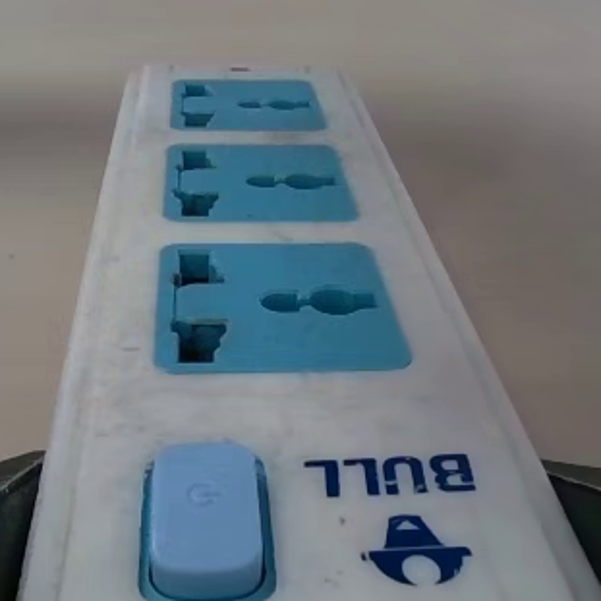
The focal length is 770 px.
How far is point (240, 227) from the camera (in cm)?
12.0
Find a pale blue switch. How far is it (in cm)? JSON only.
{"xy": [203, 516], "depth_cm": 6.9}
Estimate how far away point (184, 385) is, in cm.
8.8
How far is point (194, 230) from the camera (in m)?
0.119
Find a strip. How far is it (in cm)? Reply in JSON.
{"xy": [283, 387], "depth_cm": 8.7}
